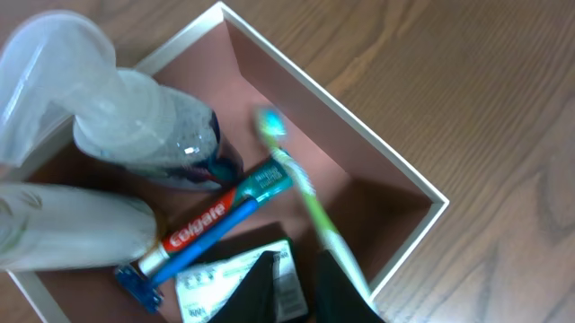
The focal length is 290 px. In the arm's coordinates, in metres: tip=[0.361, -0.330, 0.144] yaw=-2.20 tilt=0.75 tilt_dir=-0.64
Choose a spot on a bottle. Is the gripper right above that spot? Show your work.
Bottle: at (146, 128)
Spot straight below the gripper: (285, 256)
Gap right in the image ≈ -0.067 m
Gap up in the image ≈ 0.058 m
Image right, in the arm's axes = (cos(yaw), sin(yaw)) = (cos(-2.20), sin(-2.20)) = (-0.589, -0.808)
Image up, in the arm's axes = (-sin(yaw), cos(yaw)) = (0.808, -0.589)
Move = gap right × image right + gap up × image up = -0.067 × (-0.589, -0.808) + 0.058 × (0.808, -0.589) = (0.086, 0.020) m
Target = tip + move = (0.361, -0.330) + (0.086, 0.020) = (0.447, -0.310) m
Distance to move = √(0.086² + 0.020²) = 0.088 m
Lined up (within 0.02 m)? 0.088 ≥ 0.02, so no
